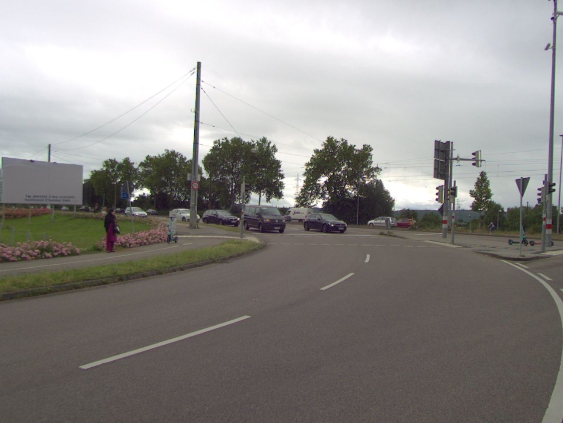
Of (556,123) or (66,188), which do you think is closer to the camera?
(556,123)

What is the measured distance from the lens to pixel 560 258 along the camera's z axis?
1679cm

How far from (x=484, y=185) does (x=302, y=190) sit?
1183 inches

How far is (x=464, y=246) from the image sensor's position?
2212cm

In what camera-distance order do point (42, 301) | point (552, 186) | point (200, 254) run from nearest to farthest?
point (42, 301), point (200, 254), point (552, 186)

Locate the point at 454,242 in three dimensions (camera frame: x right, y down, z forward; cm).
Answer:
(963, 169, 2446)

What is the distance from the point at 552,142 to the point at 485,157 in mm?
8335

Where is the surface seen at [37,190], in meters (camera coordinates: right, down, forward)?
(-27.37, -2.32, 46.58)

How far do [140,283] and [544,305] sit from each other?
8.29 metres

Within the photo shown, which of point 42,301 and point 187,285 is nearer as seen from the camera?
point 42,301

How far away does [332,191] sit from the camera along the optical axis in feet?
240

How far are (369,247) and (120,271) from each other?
13.4 metres

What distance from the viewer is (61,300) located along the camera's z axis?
791 cm

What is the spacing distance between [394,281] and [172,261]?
6.29m

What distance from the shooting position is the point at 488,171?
6026 cm

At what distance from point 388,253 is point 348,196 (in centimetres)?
5505

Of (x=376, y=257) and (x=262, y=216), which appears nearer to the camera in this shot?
(x=376, y=257)

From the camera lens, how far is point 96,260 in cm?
1297

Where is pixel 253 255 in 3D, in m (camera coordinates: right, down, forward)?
(-1.07, 1.61, 16.03)

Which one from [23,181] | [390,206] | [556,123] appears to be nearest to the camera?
[556,123]

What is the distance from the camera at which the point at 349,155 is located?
70077 millimetres

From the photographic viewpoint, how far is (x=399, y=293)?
9020 mm

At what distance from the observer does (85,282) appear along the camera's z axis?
949 cm
